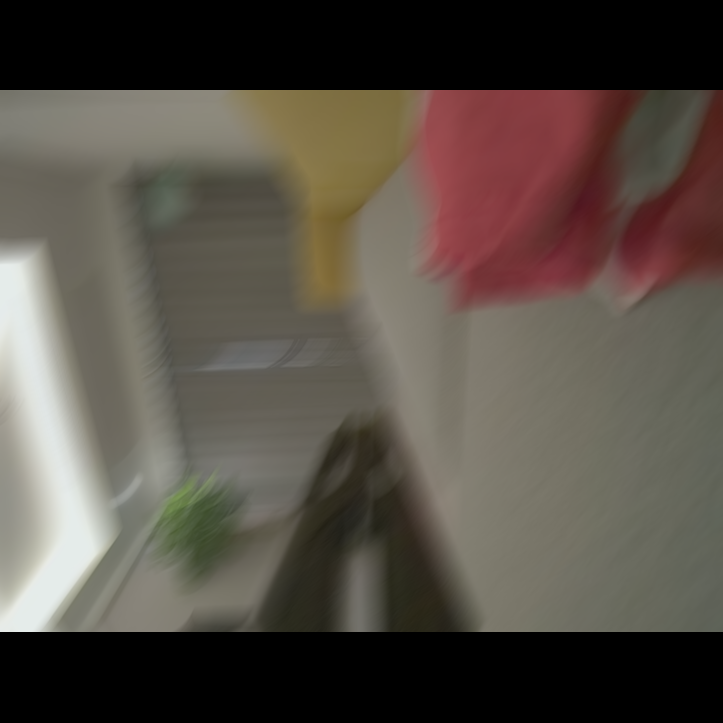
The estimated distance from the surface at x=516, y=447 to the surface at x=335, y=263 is 2.6 m.
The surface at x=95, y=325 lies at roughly 3.3 m from the camera.
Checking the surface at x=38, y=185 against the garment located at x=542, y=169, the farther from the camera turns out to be the surface at x=38, y=185.
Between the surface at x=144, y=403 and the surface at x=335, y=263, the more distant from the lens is the surface at x=144, y=403.
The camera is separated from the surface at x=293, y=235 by 3.5 m.
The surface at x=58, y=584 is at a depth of 2.5 m.
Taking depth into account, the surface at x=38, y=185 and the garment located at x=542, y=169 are 3.5 m apart.
